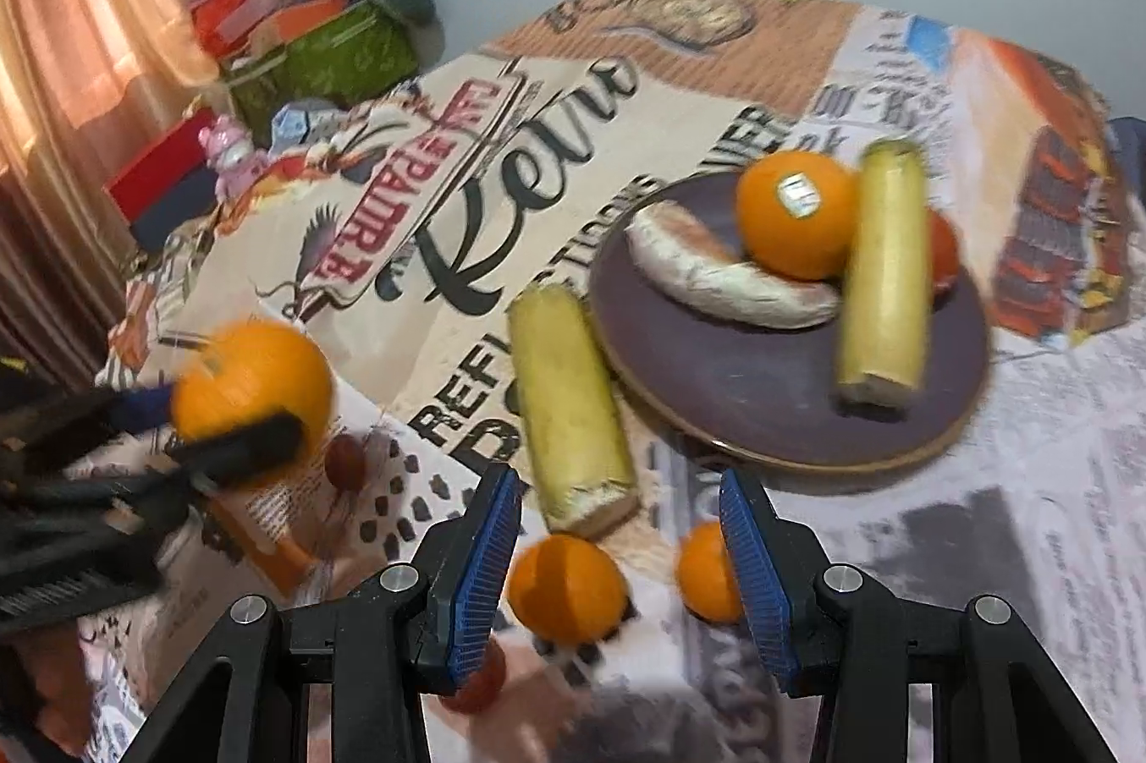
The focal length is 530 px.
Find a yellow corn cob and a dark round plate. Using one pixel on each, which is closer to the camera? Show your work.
Yellow corn cob: pixel (572, 427), depth ≈ 18.2 cm
Dark round plate: pixel (751, 392), depth ≈ 20.7 cm
Compare the depths: 18.2 < 20.7
Closer to the camera: yellow corn cob
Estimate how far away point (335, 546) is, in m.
0.18
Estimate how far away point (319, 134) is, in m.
0.59
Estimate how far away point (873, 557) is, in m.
0.16
